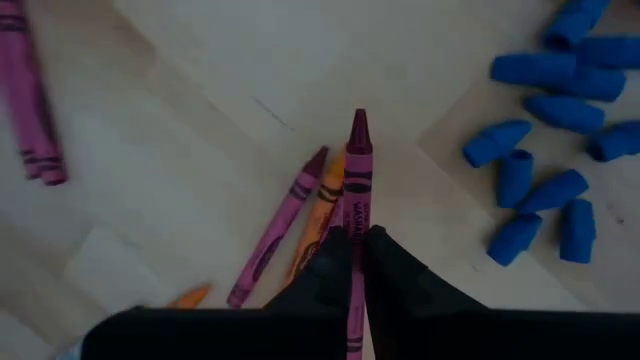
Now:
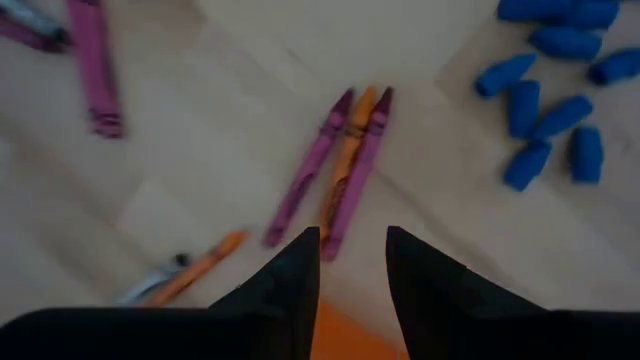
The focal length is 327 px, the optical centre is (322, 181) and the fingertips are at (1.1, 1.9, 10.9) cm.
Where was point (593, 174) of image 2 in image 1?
[584, 250]
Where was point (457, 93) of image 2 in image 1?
[443, 156]
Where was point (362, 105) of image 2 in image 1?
[337, 167]
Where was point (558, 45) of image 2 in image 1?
[558, 117]
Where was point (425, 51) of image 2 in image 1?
[409, 110]
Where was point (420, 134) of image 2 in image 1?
[401, 198]
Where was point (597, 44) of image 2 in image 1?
[599, 118]
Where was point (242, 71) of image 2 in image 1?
[201, 119]
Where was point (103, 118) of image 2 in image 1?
[40, 162]
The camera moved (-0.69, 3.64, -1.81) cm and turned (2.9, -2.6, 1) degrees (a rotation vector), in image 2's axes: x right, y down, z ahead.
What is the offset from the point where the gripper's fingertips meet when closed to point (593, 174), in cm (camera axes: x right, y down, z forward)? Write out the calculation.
Same point in image 1: (584, 250)
Lens distortion: small
Without the rotation = (584, 250) rotated by (-2.9, 2.6, -1) degrees = (614, 266)
Parallax in y = 266 - 174 = 92 px
Pixels from centre = 266 - 181 = 85 px
Depth = (focal length * move down - pixels from centre * move ahead) / parallax = (327 * 3.64 - 85 * (-1.81)) / 92 = (1190.28 - (-153.85)) / 92 = 1344.13 / 92 = 14.6 cm
Right of the camera ~ 12.3 cm
Down from the camera ~ -0.3 cm
From the fingertips = (right, down, depth) - fingertips = (12.3, -0.3, 14.6) - (1.1, 1.9, 10.9) = (11.2, -2.2, 3.7) cm
Between the fingers? no
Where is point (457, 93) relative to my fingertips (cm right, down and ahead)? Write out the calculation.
Same point in image 1: (443, 156)
Lens distortion: small
Without the rotation = (443, 156) rotated by (-2.9, 2.6, -1) degrees = (459, 170)
Parallax in y = 170 - 93 = 77 px
Pixels from centre = 170 - 181 = -11 px
Depth = (focal length * move down - pixels from centre * move ahead) / parallax = (327 * 3.64 - (-11) * (-1.81)) / 77 = (1190.28 - 19.91) / 77 = 1170.37 / 77 = 15.2 cm
Right of the camera = (x - centre x) * depth / focal length = (457 - 322) * 15.2 / 327 = 6.3 cm
Down from the camera = (y - centre y) * depth / focal length = (93 - 181) * 15.2 / 327 = -4.1 cm
From the fingertips = (right, down, depth) - fingertips = (6.3, -4.1, 15.2) - (1.1, 1.9, 10.9) = (5.2, -6.0, 4.3) cm
Between the fingers? no
